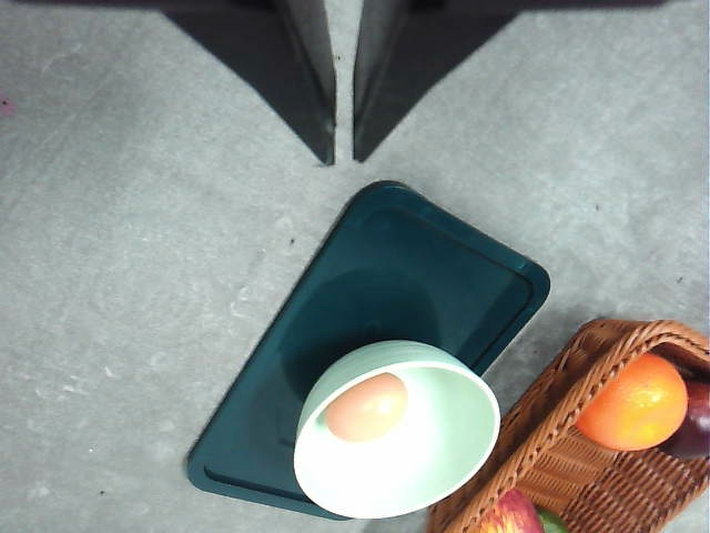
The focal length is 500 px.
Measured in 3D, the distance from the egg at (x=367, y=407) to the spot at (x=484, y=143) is eighteen centimetres.
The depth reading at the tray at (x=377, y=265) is thirty-two centimetres.
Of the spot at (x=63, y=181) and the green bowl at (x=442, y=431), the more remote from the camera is the green bowl at (x=442, y=431).
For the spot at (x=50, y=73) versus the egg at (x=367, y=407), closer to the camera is the spot at (x=50, y=73).
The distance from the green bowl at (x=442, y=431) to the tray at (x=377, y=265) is thirteen centimetres.
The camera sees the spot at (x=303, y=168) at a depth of twenty-eight centimetres.
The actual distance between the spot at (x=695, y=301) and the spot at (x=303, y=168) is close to thirty-three centimetres.
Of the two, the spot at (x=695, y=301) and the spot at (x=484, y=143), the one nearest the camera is the spot at (x=484, y=143).
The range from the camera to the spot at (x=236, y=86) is twenty-six centimetres.
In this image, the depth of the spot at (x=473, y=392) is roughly thirty-two centimetres.
